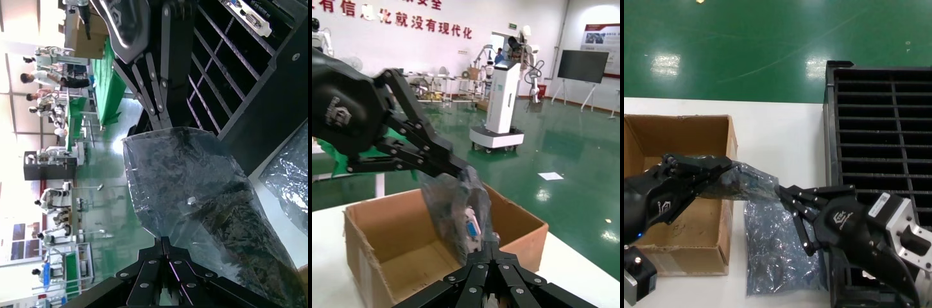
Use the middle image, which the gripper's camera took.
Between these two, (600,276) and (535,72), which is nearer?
(600,276)

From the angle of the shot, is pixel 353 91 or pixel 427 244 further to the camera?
pixel 427 244

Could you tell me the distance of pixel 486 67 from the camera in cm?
605.2

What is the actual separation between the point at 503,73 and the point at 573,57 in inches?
170.42

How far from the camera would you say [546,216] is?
2056mm

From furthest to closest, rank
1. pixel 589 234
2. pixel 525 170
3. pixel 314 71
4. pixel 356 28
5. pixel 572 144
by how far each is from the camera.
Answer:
pixel 356 28, pixel 572 144, pixel 525 170, pixel 589 234, pixel 314 71

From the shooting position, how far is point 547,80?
7.293 m

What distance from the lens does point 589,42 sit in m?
6.351

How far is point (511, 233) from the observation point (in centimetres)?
55.6

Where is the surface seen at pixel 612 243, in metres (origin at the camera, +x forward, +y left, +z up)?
(1.799, -1.086, -0.664)

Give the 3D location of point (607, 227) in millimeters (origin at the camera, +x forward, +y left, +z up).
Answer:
(1976, -1154, -597)

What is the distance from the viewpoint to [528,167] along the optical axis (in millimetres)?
2958

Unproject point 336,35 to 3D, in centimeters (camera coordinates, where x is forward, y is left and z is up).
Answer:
(515.7, 260.9, 239.4)

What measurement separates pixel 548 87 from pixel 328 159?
20.913 ft

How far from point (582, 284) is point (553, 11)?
798.5cm

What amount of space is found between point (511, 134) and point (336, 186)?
2.133m

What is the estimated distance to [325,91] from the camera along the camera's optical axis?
22.0 centimetres

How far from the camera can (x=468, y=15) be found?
6.139m

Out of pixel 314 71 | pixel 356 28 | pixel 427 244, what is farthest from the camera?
pixel 356 28

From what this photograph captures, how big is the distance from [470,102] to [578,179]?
13.167 ft

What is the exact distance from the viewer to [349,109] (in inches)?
8.94

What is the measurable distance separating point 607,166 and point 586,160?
0.274 m
